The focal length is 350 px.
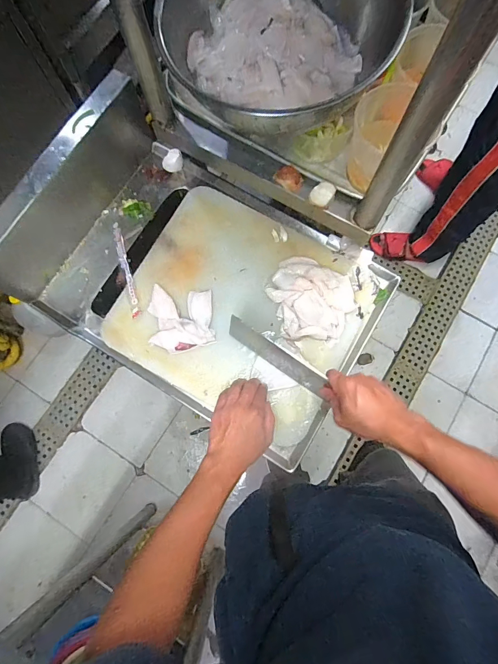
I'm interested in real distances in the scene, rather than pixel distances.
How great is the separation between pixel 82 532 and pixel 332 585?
119.4 centimetres

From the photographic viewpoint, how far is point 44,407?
1344 millimetres

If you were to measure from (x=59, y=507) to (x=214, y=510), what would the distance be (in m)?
1.09

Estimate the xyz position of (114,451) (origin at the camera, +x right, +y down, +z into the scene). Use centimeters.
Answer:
(-50.2, 44.5, 130.7)

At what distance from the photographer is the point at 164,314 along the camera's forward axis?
1.985 ft

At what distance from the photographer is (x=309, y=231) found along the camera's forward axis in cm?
66.3

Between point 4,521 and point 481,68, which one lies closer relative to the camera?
point 4,521

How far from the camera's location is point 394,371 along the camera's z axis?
1.36 m

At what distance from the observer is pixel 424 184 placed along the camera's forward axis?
57.20 inches

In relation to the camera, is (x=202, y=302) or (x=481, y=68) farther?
(x=481, y=68)

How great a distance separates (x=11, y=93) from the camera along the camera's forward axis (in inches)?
41.11

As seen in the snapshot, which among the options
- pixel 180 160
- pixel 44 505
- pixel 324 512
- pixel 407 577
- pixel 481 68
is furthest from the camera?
pixel 481 68

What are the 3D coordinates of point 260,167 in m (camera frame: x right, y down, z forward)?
(0.018, -0.272, 0.582)

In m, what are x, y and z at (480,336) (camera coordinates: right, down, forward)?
(0.907, 0.017, 1.372)

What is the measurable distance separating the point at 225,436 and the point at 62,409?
1094mm

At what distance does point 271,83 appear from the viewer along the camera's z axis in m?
0.47

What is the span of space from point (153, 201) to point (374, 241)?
3.419ft

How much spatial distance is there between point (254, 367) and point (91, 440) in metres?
1.00

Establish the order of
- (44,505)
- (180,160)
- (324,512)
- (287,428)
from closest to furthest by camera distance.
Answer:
1. (324,512)
2. (287,428)
3. (180,160)
4. (44,505)

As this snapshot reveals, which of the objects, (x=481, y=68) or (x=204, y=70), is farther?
(x=481, y=68)

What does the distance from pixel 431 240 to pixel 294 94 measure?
3.270ft

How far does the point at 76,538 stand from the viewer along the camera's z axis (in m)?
1.23

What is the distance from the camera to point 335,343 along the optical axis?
0.60m
